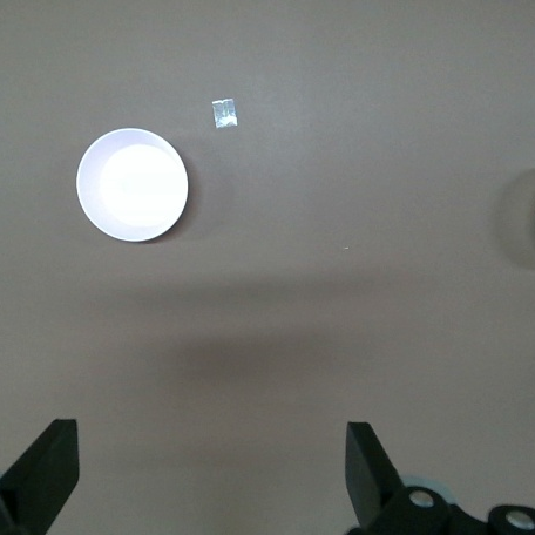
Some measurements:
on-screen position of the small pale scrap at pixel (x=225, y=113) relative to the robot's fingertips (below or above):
above
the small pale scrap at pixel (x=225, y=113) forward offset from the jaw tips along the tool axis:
37 cm
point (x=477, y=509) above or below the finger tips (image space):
below
